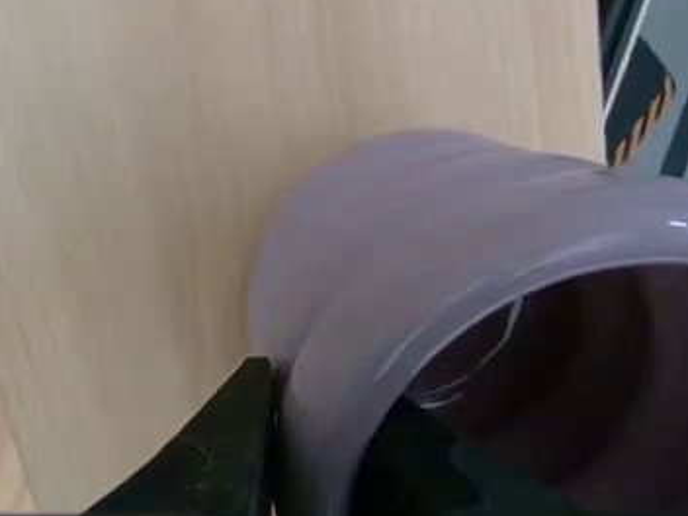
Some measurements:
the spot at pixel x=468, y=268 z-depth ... 3 inches.
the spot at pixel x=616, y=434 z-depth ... 6 inches.
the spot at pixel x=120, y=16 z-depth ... 6 inches.
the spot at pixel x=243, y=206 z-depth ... 7 inches.
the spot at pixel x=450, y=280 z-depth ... 3 inches.
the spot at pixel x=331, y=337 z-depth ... 4 inches.
